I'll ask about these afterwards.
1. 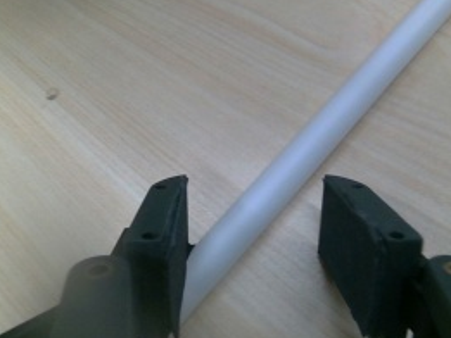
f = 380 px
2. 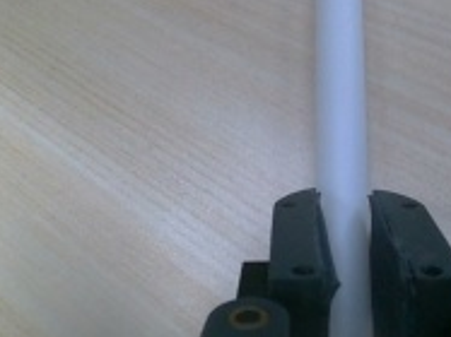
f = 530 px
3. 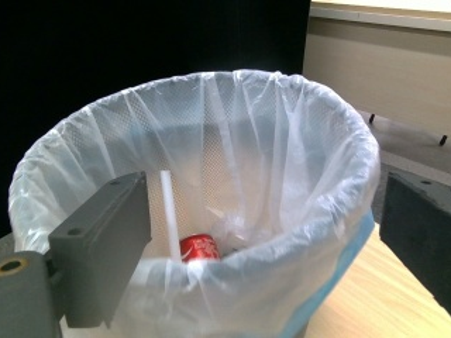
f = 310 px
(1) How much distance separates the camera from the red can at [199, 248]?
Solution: approx. 38.8 centimetres
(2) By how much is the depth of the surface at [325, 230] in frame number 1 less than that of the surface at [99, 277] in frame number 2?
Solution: 3.4 centimetres
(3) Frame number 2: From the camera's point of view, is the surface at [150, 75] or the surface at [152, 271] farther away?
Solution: the surface at [150, 75]
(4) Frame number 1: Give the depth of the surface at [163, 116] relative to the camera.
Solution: approx. 14.4 centimetres
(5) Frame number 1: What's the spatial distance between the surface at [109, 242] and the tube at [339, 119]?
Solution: approx. 8.8 centimetres
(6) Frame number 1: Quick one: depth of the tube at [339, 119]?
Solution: approx. 12.9 centimetres
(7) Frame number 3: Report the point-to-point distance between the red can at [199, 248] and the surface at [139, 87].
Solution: approx. 20.6 centimetres
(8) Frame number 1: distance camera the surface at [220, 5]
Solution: approx. 16.8 centimetres
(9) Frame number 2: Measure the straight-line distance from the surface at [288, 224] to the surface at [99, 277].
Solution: approx. 5.6 centimetres
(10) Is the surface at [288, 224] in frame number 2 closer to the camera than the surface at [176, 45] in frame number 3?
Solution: yes
